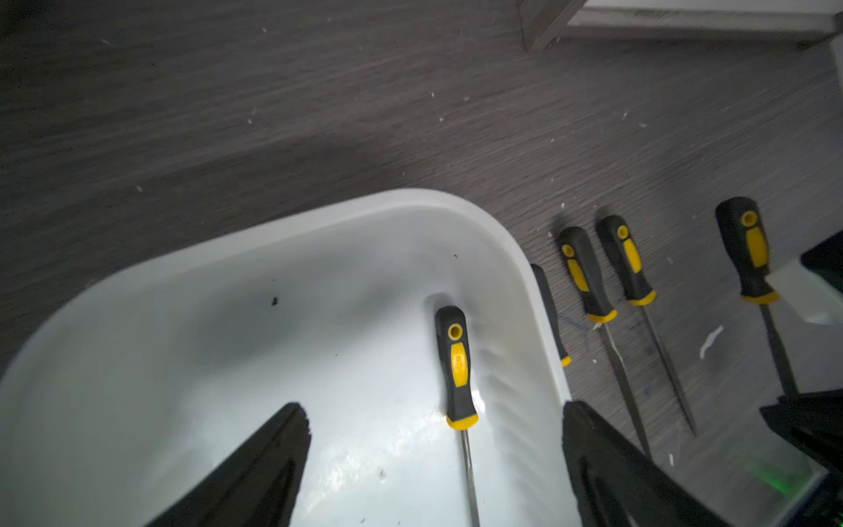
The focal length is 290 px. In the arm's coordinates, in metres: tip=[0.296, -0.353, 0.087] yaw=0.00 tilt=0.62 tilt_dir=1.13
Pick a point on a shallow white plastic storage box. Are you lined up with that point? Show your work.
Shallow white plastic storage box: pixel (86, 390)
Going straight down, the gripper lands at: (394, 367)
Offset right in the picture: about -0.103 m
Offset up in the picture: about 0.010 m, ignoring height (the point only appears below the landing spot because of the viewpoint)
Picture right, in the arm's axes = (cos(yaw), sin(yaw)) = (cos(0.00), sin(0.00)) = (1.000, 0.000)
Picture up, in the arm's axes = (-sin(yaw), cos(yaw)) = (0.000, 1.000)
Move = offset right * picture right + offset up * picture up = -0.103 * (1.000, 0.000) + 0.010 * (0.000, 1.000) = (-0.103, 0.010) m
Goal = tip + move = (0.296, -0.353) + (-0.103, 0.010) = (0.193, -0.343) m
Distance to move = sqrt((-0.103)^2 + 0.010^2) = 0.103 m
Lined up (within 0.02 m)? 0.103 >= 0.02, so no
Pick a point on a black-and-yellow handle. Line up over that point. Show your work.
Black-and-yellow handle: pixel (739, 214)
Going straight down, the gripper lands at: (394, 367)
Offset right in the picture: about 0.146 m
Offset up in the picture: about 0.070 m
Picture right, in the arm's axes = (cos(yaw), sin(yaw)) = (cos(0.00), sin(0.00)) = (1.000, 0.000)
Picture up, in the arm's axes = (-sin(yaw), cos(yaw)) = (0.000, 1.000)
Move = offset right * picture right + offset up * picture up = 0.146 * (1.000, 0.000) + 0.070 * (0.000, 1.000) = (0.146, 0.070) m
Goal = tip + move = (0.296, -0.353) + (0.146, 0.070) = (0.442, -0.283) m
Distance to move = sqrt(0.146^2 + 0.070^2) = 0.162 m
Lined up before the move (within 0.02 m)? 0.162 >= 0.02, so no
